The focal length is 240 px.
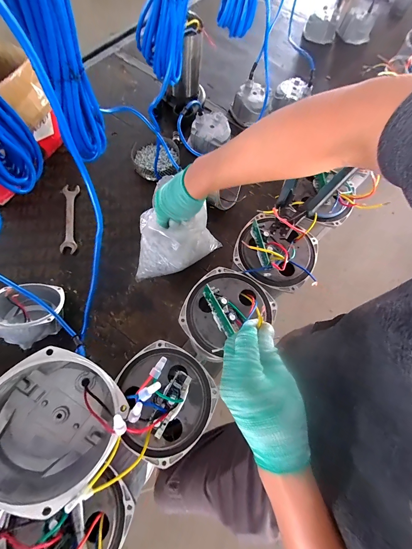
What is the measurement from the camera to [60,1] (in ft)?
0.776

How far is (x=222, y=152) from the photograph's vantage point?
356 mm

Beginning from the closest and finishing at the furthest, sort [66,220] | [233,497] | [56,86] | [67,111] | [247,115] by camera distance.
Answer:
1. [56,86]
2. [67,111]
3. [233,497]
4. [66,220]
5. [247,115]

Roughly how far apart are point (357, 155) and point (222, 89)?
804 mm

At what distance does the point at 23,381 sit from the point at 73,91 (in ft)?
1.200

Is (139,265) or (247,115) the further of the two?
(247,115)

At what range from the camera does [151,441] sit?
0.304 metres

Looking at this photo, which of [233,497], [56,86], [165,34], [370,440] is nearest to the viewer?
[370,440]

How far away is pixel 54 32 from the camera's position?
0.828 ft

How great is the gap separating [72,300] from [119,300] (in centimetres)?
11.3

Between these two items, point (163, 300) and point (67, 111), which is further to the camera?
point (163, 300)

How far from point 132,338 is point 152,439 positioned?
0.291 m

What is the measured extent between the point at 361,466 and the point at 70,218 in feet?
2.480

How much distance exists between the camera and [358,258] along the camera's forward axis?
5.015 ft

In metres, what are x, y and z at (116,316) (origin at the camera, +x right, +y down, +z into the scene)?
(-0.218, 0.103, 0.588)

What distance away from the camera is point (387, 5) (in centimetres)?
112.4

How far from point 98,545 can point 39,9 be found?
1.834 ft

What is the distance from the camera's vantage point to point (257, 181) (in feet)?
1.213

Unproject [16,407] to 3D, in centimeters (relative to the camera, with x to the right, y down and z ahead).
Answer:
(-22.2, 15.6, 28.4)

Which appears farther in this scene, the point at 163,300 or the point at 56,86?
the point at 163,300

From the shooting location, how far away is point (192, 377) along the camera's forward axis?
1.091 ft

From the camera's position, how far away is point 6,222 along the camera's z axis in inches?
26.12

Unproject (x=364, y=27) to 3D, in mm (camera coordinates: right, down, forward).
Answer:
(670, -1046, 1022)
